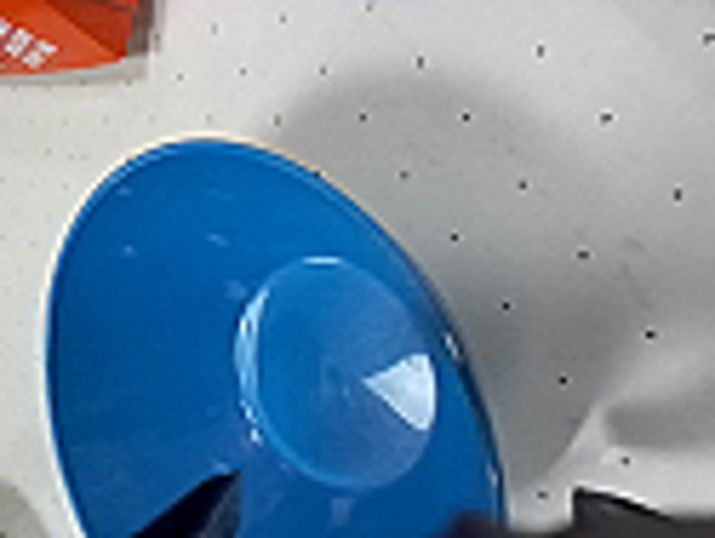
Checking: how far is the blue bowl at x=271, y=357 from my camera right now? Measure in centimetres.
Maybe 18.8 centimetres.

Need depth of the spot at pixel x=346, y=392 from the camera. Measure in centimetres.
17.4 centimetres or so.

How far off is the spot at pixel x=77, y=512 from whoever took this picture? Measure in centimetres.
Somewhere near 17.2 centimetres.

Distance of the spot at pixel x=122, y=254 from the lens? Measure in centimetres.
About 16.7 centimetres from the camera.

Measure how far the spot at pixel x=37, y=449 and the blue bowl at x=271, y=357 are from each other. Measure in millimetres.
My estimate is 235 millimetres.

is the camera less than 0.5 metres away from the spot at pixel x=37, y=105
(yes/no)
yes

